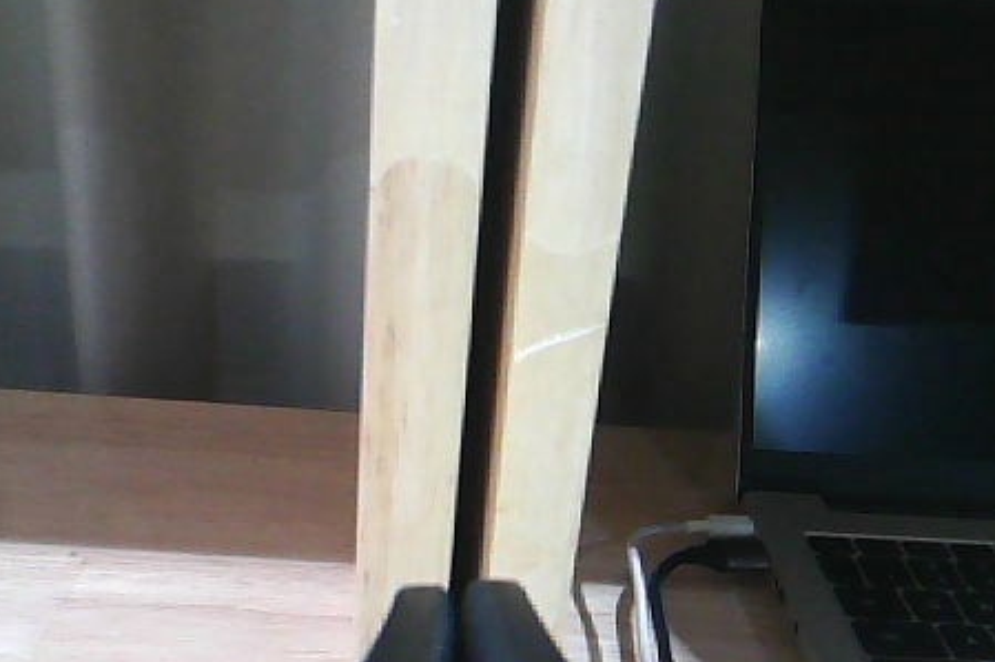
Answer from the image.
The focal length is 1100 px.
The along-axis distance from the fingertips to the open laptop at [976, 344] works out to 316 millimeters.
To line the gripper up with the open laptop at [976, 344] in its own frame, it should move 215 millimeters right and 77 millimeters down.
